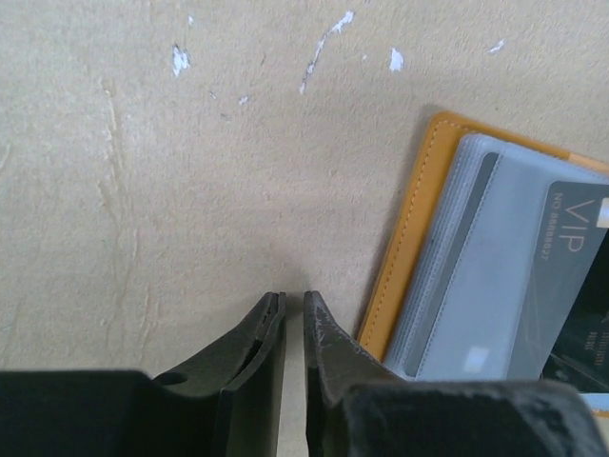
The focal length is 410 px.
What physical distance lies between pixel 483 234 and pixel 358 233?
44mm

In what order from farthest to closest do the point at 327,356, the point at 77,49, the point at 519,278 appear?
1. the point at 519,278
2. the point at 77,49
3. the point at 327,356

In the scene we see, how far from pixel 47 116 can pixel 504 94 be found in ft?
0.506

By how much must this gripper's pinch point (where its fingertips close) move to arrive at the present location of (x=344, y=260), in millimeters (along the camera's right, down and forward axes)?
(19, -15, 4)

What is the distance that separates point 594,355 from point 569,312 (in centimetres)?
2.3

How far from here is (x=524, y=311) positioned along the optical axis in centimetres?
15.1

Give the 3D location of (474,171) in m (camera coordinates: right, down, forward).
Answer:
(0.056, -0.019, 0.134)

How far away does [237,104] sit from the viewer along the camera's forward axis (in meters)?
0.135

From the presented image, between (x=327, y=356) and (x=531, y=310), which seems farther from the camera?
(x=531, y=310)

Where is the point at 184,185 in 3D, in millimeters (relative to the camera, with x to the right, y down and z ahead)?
(-40, -15, 139)

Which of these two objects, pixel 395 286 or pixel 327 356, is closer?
pixel 327 356

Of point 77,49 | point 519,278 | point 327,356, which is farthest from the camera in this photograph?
point 519,278

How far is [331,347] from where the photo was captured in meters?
0.090

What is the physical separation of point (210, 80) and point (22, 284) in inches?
3.69

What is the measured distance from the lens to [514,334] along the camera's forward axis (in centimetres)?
15.2

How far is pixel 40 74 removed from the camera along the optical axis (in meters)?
0.127

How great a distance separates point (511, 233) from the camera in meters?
0.142

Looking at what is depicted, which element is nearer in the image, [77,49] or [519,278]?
[77,49]

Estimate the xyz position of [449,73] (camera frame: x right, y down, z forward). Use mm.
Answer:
(51, -54, 141)

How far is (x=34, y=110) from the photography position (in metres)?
0.129

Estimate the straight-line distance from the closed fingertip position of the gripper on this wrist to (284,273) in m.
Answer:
0.011

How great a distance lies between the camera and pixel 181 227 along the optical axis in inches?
5.59

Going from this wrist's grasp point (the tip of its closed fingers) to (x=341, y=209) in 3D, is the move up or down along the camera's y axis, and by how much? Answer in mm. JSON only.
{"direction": "up", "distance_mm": 33}

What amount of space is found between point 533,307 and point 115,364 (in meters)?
0.157

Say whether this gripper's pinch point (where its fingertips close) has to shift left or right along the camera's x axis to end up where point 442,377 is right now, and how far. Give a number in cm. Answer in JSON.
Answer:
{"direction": "right", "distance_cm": 5.6}

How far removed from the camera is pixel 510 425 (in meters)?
0.030
